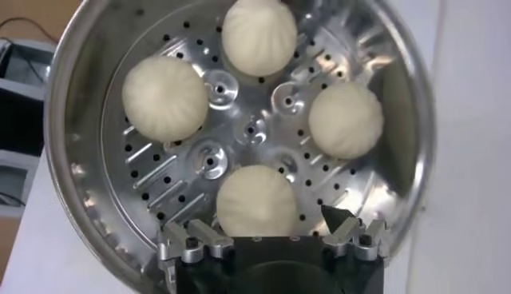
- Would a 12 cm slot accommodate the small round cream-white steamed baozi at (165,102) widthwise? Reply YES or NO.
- YES.
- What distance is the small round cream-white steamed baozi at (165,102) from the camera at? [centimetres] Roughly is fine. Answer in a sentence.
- The camera is separated from the small round cream-white steamed baozi at (165,102) by 21 cm.
